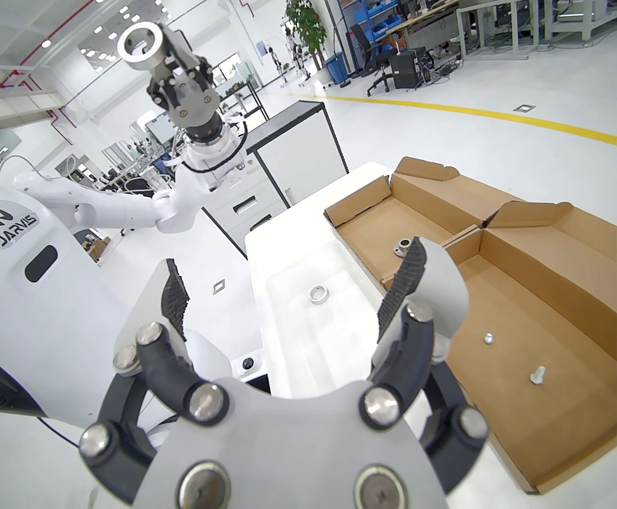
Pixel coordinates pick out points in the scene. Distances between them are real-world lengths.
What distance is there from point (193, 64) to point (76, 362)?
17.34 inches

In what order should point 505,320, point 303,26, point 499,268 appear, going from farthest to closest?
1. point 303,26
2. point 499,268
3. point 505,320

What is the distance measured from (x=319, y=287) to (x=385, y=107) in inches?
129.38

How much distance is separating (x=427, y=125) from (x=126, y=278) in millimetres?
3830

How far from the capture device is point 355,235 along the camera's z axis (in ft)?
2.112

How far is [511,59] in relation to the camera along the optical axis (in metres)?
2.341

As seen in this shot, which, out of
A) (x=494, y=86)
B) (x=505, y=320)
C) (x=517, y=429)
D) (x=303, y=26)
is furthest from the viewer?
(x=303, y=26)

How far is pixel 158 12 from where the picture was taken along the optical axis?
4345mm

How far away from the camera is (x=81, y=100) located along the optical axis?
15.518 feet

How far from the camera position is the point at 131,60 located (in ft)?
0.741

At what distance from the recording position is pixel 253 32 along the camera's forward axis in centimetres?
480.7

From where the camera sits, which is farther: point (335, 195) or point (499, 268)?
point (335, 195)

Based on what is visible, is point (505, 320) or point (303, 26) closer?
point (505, 320)

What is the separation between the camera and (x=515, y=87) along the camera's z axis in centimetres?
196.1

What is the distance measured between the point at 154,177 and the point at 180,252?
2307mm

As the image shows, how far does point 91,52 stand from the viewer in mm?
4407

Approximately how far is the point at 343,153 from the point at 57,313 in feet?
8.824

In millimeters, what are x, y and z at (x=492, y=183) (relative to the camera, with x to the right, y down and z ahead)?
(1261, -406, 1387)

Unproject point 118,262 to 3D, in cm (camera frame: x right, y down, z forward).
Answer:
(-264.4, 22.1, 346.0)

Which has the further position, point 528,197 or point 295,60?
point 295,60

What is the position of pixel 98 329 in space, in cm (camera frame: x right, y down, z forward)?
(-31.4, 13.1, 36.4)

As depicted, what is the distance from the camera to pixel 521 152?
1438 millimetres

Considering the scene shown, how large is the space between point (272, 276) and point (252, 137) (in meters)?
0.782
